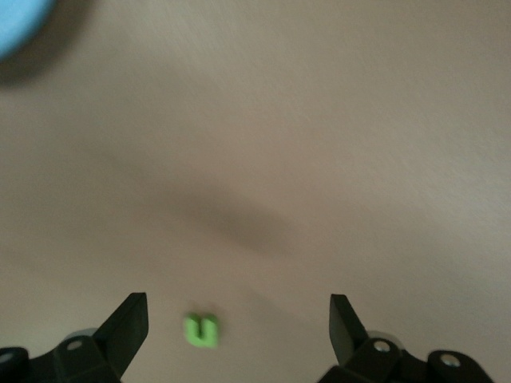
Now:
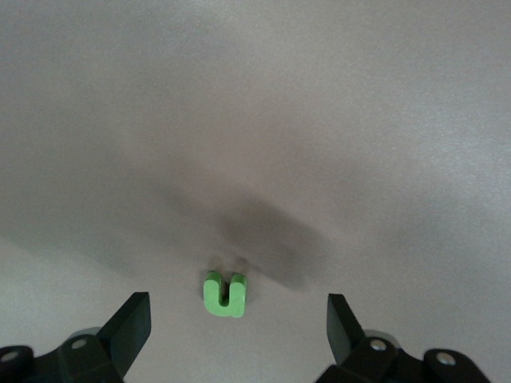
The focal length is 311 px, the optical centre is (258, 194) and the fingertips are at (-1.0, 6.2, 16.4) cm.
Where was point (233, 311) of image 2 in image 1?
[208, 343]
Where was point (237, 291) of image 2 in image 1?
[209, 327]
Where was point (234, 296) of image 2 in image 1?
[208, 331]
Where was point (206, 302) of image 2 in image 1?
[186, 334]
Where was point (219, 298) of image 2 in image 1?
[196, 333]
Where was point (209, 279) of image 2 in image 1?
[187, 317]
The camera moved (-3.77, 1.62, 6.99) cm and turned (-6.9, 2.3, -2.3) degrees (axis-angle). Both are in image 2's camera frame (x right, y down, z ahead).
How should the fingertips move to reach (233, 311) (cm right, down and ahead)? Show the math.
Match in image 1: (208, 343)
Lens distortion: small
Without the rotation = (208, 343) rotated by (6.9, -2.3, 2.3) degrees = (193, 298)
Parallax in x = 193 - 233 = -40 px
Pixels from centre = 193 - 258 = -65 px
Depth = (focal length × move right - pixels from centre × move ahead) / parallax = (311 × (-3.77) - (-65) × 6.99) / (-40) = (-1172.47 - (-454.35)) / (-40) = -718.12 / (-40) = 18.0 cm
Right of the camera = (x - centre x) × depth / focal length = (233 - 258) × 18.0 / 311 = -1.4 cm
Down from the camera = (y - centre y) × depth / focal length = (311 - 194) × 18.0 / 311 = 6.8 cm
Offset = (right, down, depth) - fingertips = (-1.4, 6.8, 18.0) - (-1.0, 6.2, 16.4) = (-0.4, 0.6, 1.6) cm
Between the fingers? maybe
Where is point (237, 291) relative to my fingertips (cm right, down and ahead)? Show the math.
Match in image 1: (209, 327)
Lens distortion: small
Without the rotation = (209, 327) rotated by (6.9, -2.3, 2.3) degrees = (194, 283)
Parallax in x = 194 - 237 = -43 px
Pixels from centre = 194 - 258 = -64 px
Depth = (focal length × move right - pixels from centre × move ahead) / parallax = (311 × (-3.77) - (-64) × 6.99) / (-43) = (-1172.47 - (-447.36)) / (-43) = -725.11 / (-43) = 16.9 cm
Right of the camera = (x - centre x) × depth / focal length = (237 - 258) × 16.9 / 311 = -1.1 cm
Down from the camera = (y - centre y) × depth / focal length = (291 - 194) × 16.9 / 311 = 5.3 cm
Offset = (right, down, depth) - fingertips = (-1.1, 5.3, 16.9) - (-1.0, 6.2, 16.4) = (-0.1, -0.9, 0.5) cm
Between the fingers? yes
